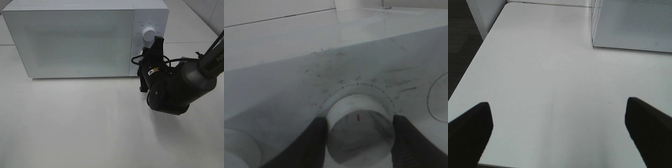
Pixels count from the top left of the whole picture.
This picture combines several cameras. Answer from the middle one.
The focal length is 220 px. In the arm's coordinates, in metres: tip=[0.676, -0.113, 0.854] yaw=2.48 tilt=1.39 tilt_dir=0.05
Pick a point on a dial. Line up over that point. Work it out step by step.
Dial: pixel (357, 117)
Spot straight below the gripper: (357, 132)
Gap right in the picture ≈ -0.004 m
Gap up in the picture ≈ 0.016 m
Picture right, in the arm's axes = (cos(yaw), sin(yaw)) = (cos(2.48), sin(2.48)) = (-0.789, 0.614)
Picture up, in the arm's axes = (-sin(yaw), cos(yaw)) = (-0.614, -0.789)
Move = gap right × picture right + gap up × picture up = -0.004 × (-0.789, 0.614) + 0.016 × (-0.614, -0.789) = (-0.007, -0.015) m
Target = tip + move = (0.676, -0.113) + (-0.007, -0.015) = (0.669, -0.128) m
Length of the move = √((-0.007)² + (-0.015)²) = 0.017 m
Lined up before moving (within 0.02 m)? 0.017 < 0.02, so yes
